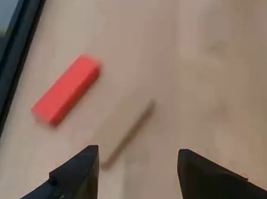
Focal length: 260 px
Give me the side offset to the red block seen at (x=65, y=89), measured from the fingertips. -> left by 61 mm
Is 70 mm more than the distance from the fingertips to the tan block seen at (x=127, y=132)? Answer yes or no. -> no
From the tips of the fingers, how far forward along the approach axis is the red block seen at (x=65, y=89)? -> 133 mm
